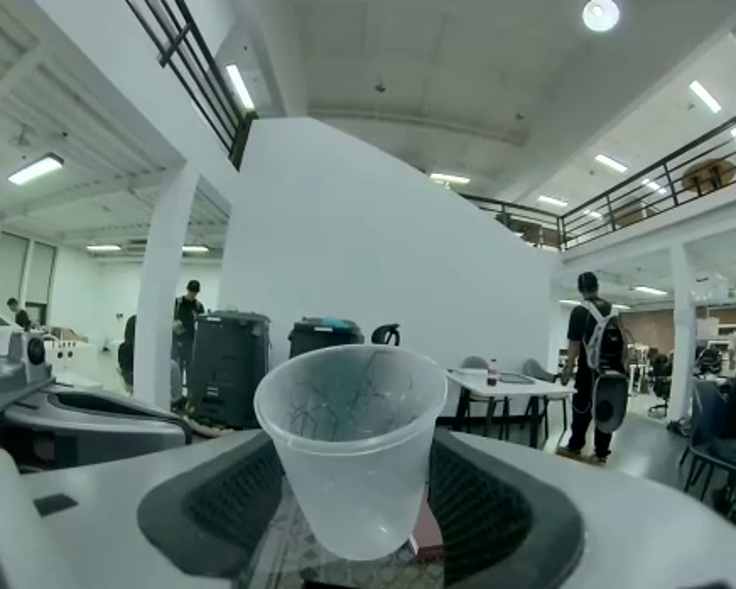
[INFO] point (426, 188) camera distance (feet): 9.5
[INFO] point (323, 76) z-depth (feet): 14.6
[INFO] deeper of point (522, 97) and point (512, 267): point (522, 97)
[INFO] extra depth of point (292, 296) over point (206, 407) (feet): 2.9
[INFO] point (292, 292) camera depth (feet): 8.4
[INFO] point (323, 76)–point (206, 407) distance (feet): 20.2
